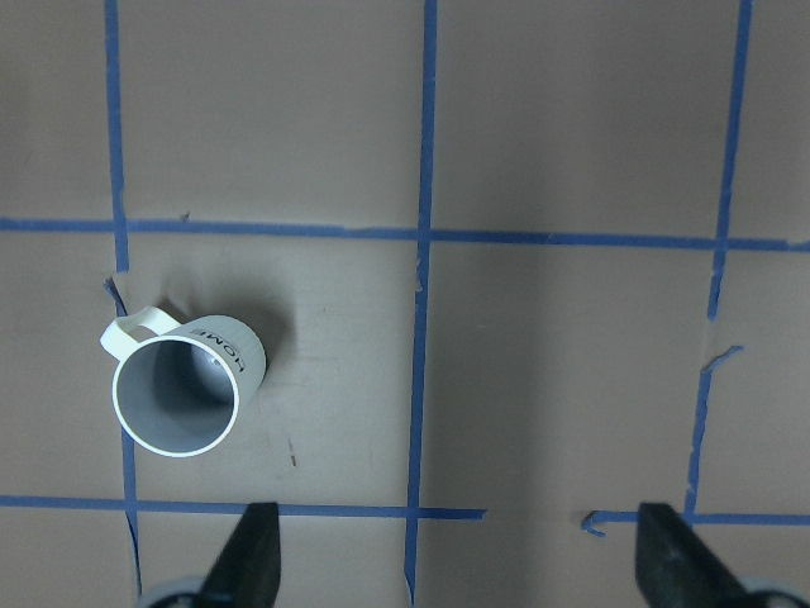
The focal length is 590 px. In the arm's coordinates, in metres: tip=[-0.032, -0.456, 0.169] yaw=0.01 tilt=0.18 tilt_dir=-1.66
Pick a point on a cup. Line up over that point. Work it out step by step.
Cup: at (184, 380)
Where the gripper would land: (434, 283)
Error right in the image ≈ -0.181 m
Error up in the image ≈ -0.067 m
Image right, in the arm's axes = (cos(yaw), sin(yaw)) = (cos(0.01), sin(0.01)) = (1.000, 0.010)
Image up, in the arm's axes = (-sin(yaw), cos(yaw)) = (-0.010, 1.000)
Move = error right × image right + error up × image up = -0.181 × (1.000, 0.010) + (-0.067) × (-0.010, 1.000) = (-0.180, -0.069) m
Target = tip + move = (-0.032, -0.456) + (-0.180, -0.069) = (-0.212, -0.525) m
Distance to move = √((-0.180)² + (-0.069)²) = 0.193 m
Lined up to begin with (within 0.02 m)? 0.193 ≥ 0.02, so no
